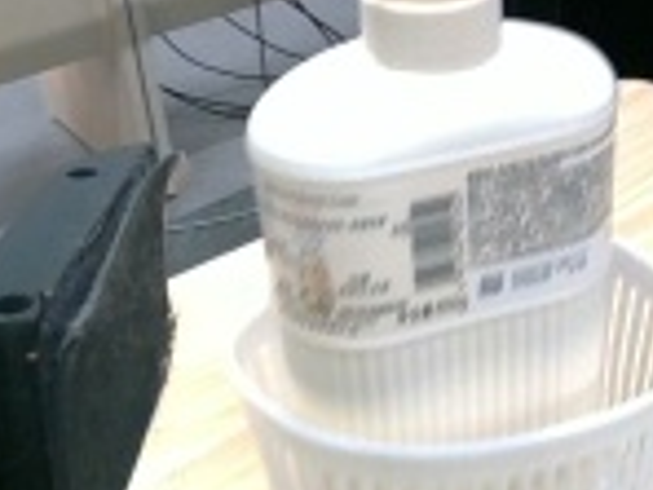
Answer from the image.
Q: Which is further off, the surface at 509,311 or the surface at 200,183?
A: the surface at 200,183
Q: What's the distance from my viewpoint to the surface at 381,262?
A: 242 millimeters
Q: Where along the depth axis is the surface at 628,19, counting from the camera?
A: 1321 millimeters
